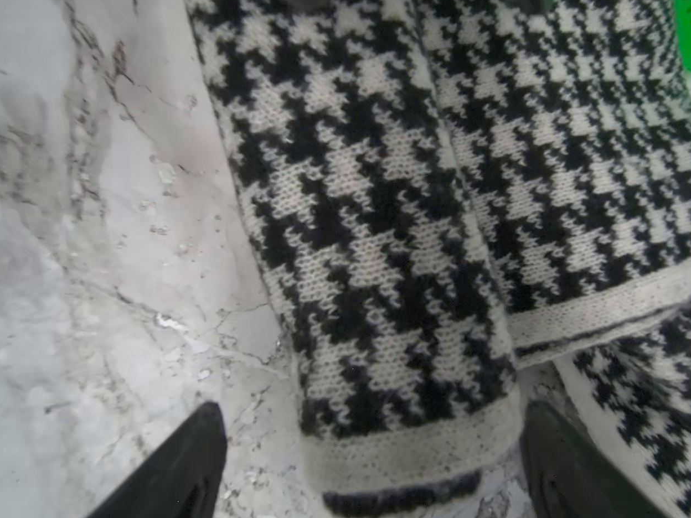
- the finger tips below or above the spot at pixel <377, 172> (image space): below
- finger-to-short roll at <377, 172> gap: 6.8 centimeters
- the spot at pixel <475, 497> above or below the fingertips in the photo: below
